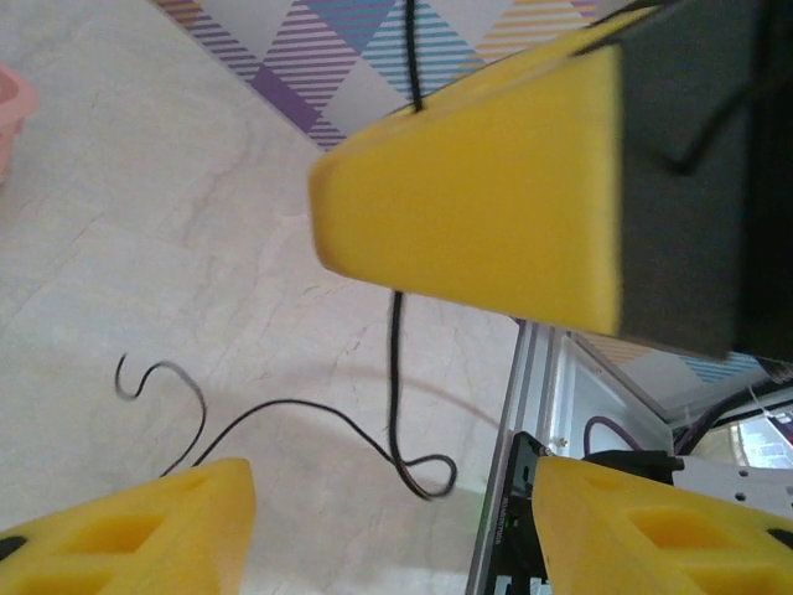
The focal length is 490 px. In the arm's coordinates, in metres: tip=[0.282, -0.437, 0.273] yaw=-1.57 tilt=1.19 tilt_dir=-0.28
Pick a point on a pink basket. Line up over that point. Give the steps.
Pink basket: at (20, 102)
Spot straight below the gripper: (393, 483)
Offset right in the image ≈ -0.137 m
Offset up in the image ≈ 0.218 m
Image right, in the arm's axes = (cos(yaw), sin(yaw)) = (cos(-1.57), sin(-1.57)) = (0.001, -1.000)
Image up, in the arm's axes = (-sin(yaw), cos(yaw)) = (1.000, 0.001)
Move = offset right × image right + offset up × image up = -0.137 × (0.001, -1.000) + 0.218 × (1.000, 0.001) = (0.218, 0.137) m
New position = tip + move = (0.282, -0.437) + (0.218, 0.137) = (0.500, -0.300) m
Distance to move = √(0.218² + 0.137²) = 0.257 m
Already lined up (within 0.02 m)? 0.257 ≥ 0.02, so no
